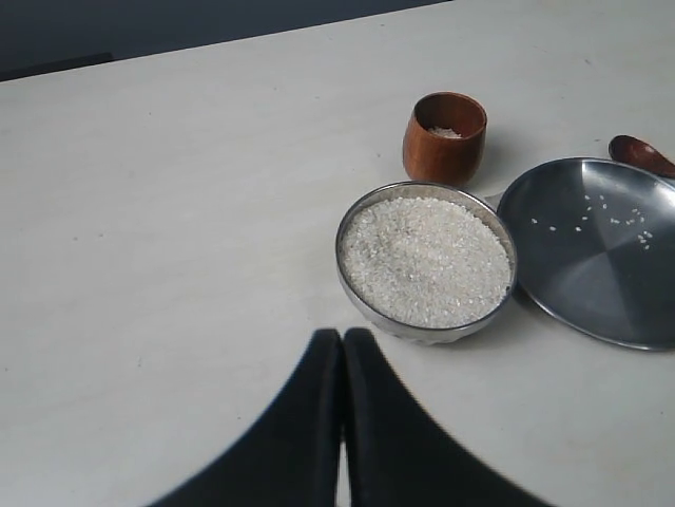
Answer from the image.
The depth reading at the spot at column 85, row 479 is 35.8 cm.
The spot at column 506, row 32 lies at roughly 69.0 cm from the camera.
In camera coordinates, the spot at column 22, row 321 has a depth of 42.8 cm.
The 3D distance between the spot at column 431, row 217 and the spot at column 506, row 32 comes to 38.2 cm.
